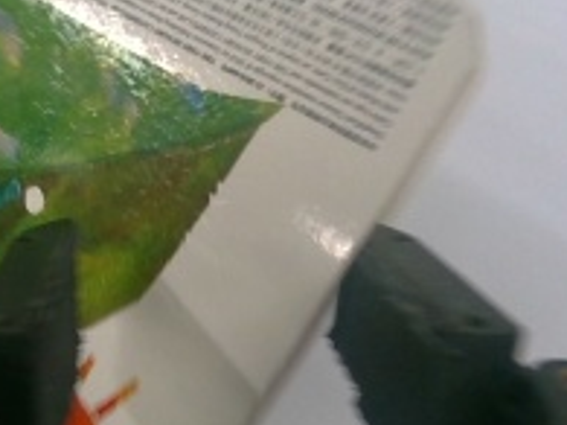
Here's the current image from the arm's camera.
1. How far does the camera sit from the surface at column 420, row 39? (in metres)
Estimated at 0.121 m.
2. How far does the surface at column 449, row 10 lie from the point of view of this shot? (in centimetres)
Looks like 12.0 cm.
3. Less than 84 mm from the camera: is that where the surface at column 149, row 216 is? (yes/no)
No
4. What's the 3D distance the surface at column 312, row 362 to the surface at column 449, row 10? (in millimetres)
Around 87 mm, point to point.
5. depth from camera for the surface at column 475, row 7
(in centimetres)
Looks like 23.8 cm.
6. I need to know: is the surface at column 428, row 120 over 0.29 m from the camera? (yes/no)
No
